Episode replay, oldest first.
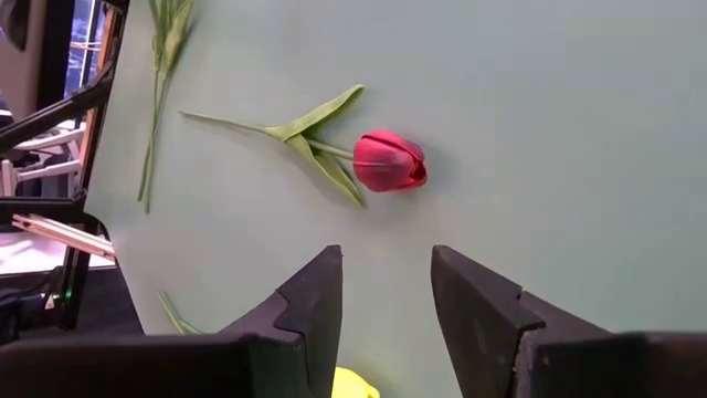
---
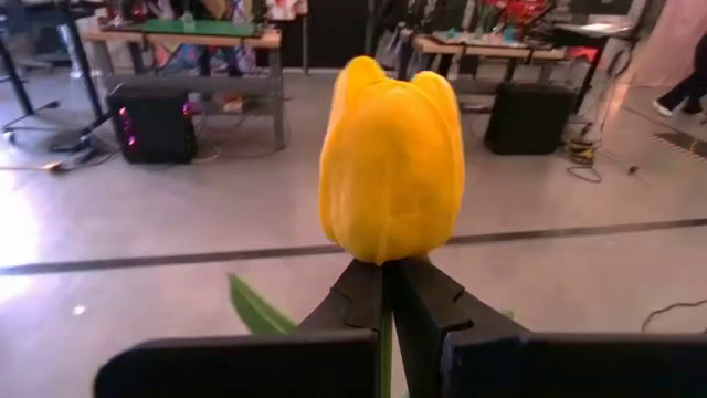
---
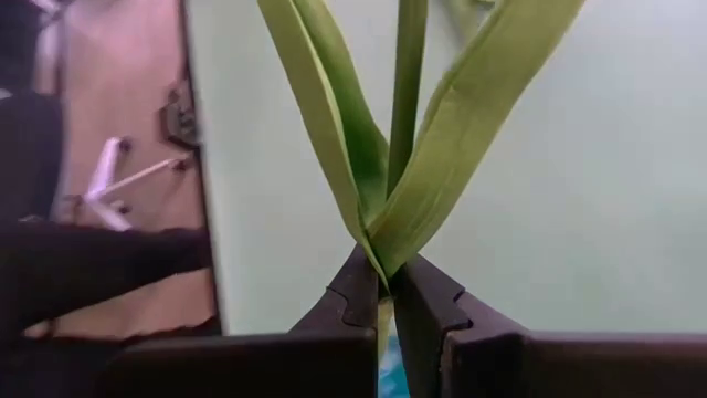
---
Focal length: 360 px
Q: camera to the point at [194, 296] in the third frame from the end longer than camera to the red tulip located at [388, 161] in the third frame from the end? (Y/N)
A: Y
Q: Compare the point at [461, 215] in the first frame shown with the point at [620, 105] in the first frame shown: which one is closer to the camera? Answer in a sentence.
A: The point at [620, 105] in the first frame shown sits closer.
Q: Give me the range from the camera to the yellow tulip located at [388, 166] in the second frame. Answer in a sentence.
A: The yellow tulip located at [388, 166] in the second frame sits about 0.082 m away.
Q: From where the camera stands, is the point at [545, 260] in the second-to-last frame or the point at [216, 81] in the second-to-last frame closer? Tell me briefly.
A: The point at [545, 260] in the second-to-last frame.
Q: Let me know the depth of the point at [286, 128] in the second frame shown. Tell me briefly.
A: Roughly 3.404 m from the viewpoint.
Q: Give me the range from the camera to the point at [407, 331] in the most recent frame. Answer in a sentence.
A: It's roughly 0.084 m from the lens.
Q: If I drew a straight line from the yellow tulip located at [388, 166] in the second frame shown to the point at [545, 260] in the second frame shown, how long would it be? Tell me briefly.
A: Estimated: 2.265 m.
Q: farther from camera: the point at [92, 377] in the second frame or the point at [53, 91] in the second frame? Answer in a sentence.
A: The farther one is the point at [53, 91] in the second frame.
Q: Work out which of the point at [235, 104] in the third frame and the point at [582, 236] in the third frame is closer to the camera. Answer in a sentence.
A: The point at [582, 236] in the third frame is closer to the camera.
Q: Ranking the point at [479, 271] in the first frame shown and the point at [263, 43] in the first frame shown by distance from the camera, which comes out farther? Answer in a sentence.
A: The point at [263, 43] in the first frame shown lies farther out.
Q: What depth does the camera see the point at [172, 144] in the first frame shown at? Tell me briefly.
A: Looks like 0.430 m.
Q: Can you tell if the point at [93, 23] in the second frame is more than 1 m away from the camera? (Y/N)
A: Y
